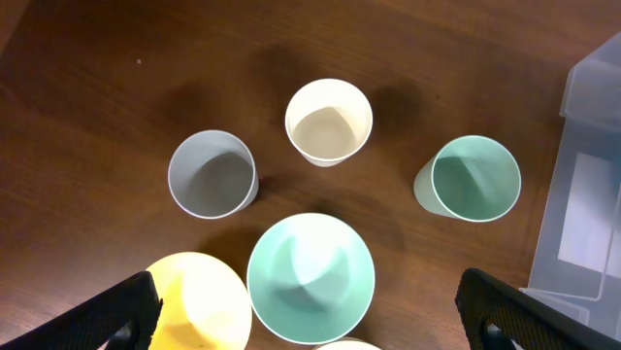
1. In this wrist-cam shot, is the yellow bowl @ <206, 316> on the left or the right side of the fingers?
left
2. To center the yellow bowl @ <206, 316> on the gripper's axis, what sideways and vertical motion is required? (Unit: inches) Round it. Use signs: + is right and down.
(-4, 8)
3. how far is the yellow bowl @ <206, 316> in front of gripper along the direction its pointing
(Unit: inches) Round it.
6
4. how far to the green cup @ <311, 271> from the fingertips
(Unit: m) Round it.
0.25
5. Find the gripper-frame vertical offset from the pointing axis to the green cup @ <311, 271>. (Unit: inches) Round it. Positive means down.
7
